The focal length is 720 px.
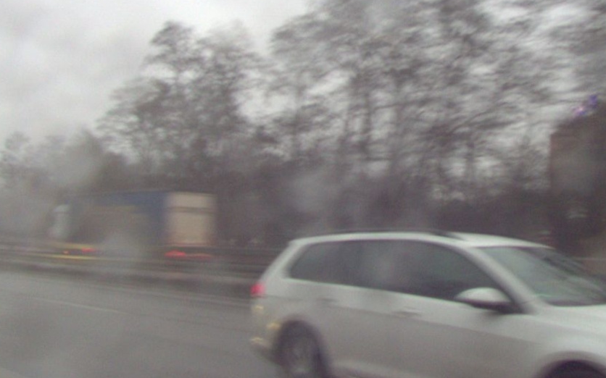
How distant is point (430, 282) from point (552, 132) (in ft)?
94.1

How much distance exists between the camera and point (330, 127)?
5154 cm

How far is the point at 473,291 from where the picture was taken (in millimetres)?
5953

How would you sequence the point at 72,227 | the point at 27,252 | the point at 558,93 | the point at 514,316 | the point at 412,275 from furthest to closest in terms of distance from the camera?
1. the point at 72,227
2. the point at 558,93
3. the point at 27,252
4. the point at 412,275
5. the point at 514,316

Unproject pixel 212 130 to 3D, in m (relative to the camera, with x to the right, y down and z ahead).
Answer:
(-6.26, -3.98, 52.00)

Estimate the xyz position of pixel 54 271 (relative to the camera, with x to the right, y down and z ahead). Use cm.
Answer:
(-924, 301, 2782)

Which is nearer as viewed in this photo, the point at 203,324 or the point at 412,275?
the point at 412,275

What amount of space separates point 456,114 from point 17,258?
75.3 ft

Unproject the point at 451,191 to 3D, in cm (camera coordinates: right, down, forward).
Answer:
(742, 11, 3536)

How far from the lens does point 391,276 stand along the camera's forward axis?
5.63 meters

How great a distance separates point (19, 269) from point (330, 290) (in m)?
26.5

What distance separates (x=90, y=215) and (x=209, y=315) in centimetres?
3638

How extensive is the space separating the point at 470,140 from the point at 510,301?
1195 inches

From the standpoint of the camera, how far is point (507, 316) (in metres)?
5.40

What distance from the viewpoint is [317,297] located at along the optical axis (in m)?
6.07

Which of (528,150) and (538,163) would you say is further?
(528,150)

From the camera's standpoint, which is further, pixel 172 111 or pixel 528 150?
pixel 172 111

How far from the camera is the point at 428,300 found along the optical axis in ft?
18.1

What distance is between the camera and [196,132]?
54.7 m

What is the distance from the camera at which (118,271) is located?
76.9ft

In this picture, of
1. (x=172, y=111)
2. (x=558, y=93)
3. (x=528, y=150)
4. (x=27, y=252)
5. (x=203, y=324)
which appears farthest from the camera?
(x=172, y=111)

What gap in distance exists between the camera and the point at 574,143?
3334cm

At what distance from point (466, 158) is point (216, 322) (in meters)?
26.1
